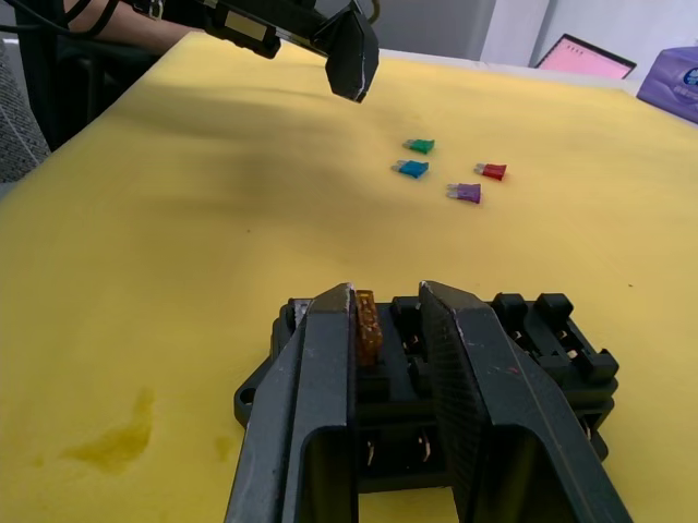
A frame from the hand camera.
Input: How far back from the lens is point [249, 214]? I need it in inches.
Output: 7.8 inches
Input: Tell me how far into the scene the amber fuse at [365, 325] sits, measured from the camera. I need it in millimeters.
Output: 106 millimeters
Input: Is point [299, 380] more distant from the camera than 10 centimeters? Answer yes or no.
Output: no
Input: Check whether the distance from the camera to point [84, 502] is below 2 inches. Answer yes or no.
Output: no
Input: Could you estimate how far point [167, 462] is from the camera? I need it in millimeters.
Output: 106 millimeters
